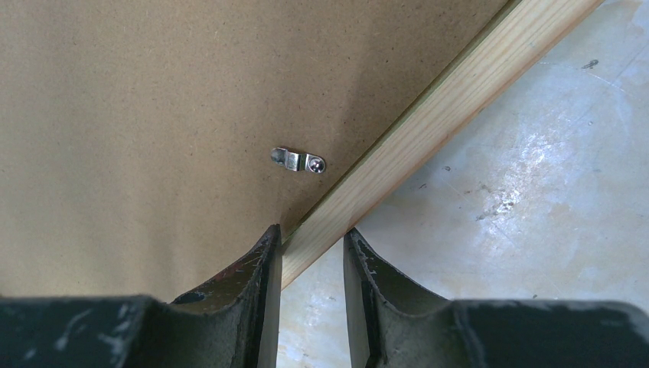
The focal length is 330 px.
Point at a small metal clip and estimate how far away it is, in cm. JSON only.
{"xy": [296, 161], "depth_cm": 13.4}
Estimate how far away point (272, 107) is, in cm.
13.3
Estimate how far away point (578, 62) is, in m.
0.103
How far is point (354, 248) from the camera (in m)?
0.112
